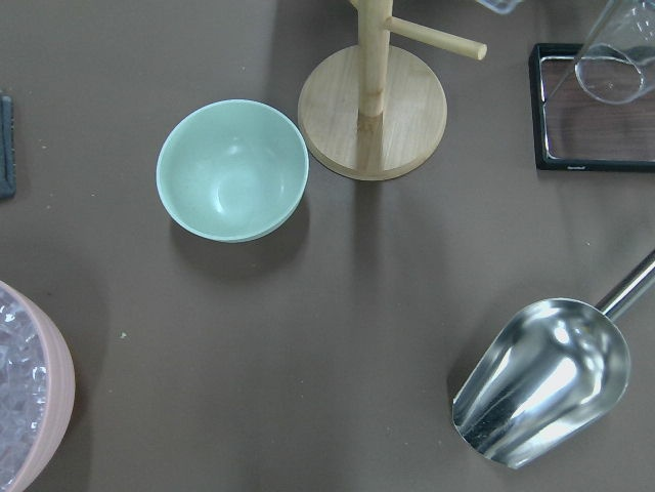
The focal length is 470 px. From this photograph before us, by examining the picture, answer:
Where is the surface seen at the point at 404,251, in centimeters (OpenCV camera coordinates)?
(7.1, 0.7, 44.3)

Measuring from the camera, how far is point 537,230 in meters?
0.442

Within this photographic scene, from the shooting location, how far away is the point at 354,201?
459 mm

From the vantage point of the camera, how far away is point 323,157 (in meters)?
0.465

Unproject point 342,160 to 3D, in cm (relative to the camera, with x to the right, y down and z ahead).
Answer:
(1.3, -8.2, 46.1)

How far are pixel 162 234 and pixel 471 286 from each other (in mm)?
297

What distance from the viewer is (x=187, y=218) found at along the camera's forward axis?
0.414 m

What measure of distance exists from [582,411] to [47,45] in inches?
25.36

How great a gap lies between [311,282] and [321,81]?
20.8cm

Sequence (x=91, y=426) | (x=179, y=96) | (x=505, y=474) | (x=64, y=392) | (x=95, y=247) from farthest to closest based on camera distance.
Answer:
1. (x=179, y=96)
2. (x=95, y=247)
3. (x=91, y=426)
4. (x=505, y=474)
5. (x=64, y=392)

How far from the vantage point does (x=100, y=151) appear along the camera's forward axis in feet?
1.604

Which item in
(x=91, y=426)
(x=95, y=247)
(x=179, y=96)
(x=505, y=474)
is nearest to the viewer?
(x=505, y=474)

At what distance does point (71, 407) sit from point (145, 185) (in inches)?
8.45

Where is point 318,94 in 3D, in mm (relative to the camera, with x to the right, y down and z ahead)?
(-10, -152, 482)

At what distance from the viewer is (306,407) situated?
1.342ft

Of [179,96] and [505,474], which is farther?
[179,96]

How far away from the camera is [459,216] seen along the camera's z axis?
1.475 feet

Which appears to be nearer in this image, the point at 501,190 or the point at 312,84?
the point at 501,190

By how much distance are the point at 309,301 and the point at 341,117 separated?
0.611ft

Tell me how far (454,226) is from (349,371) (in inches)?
6.56

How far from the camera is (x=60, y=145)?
1.618ft

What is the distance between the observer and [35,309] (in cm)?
36.6
